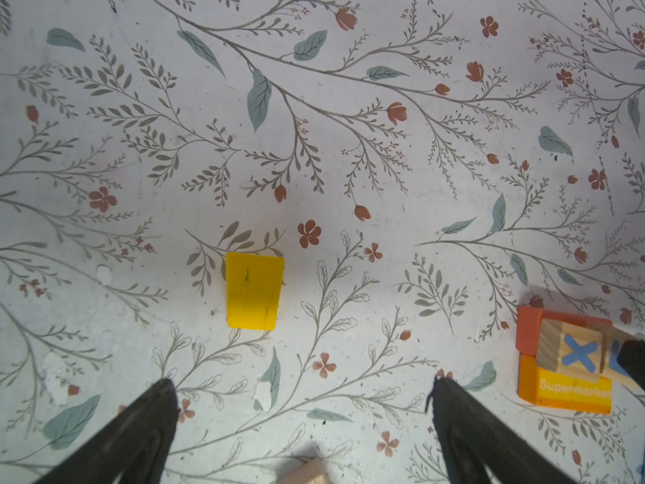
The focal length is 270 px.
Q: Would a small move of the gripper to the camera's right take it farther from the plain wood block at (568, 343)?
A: No
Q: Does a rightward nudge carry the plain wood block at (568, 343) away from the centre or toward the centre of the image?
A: Away from the centre
